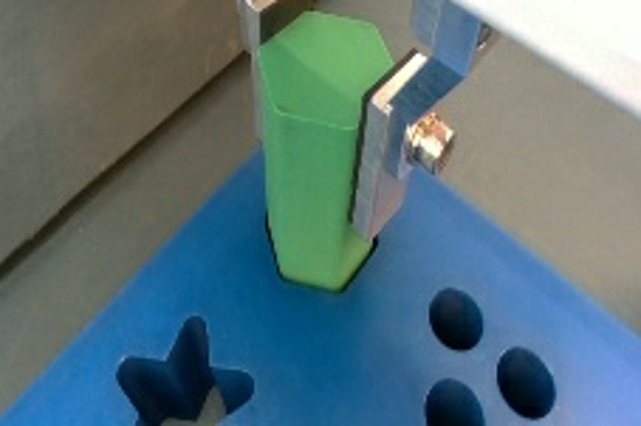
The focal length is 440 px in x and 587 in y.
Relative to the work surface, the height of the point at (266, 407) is 0.050 metres.
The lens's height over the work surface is 0.191 metres.
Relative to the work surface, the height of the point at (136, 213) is 0.000 metres.
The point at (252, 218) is 0.049 metres above the work surface.
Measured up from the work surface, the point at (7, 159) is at 0.030 metres.
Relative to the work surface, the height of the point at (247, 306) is 0.049 metres.
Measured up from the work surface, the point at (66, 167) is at 0.015 metres.
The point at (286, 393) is 0.050 metres above the work surface.
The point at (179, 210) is 0.000 metres above the work surface.
